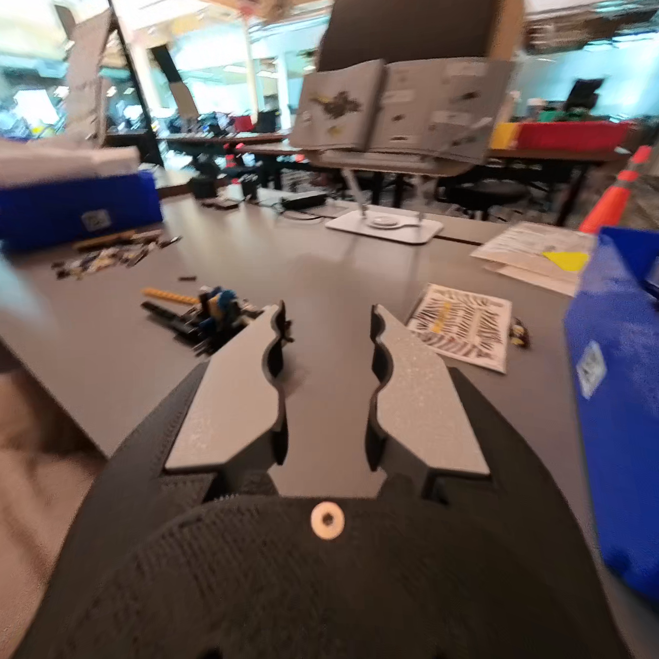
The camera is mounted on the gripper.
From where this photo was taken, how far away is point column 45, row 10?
Around 401.4 centimetres.
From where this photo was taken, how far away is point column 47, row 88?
Around 430.4 centimetres.
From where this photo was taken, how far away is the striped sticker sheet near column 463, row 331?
Around 30.8 centimetres.
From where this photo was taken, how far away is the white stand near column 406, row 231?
Around 57.5 centimetres.
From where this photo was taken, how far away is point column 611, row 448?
Around 16.0 centimetres.
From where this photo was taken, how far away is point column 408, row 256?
Around 47.7 centimetres.
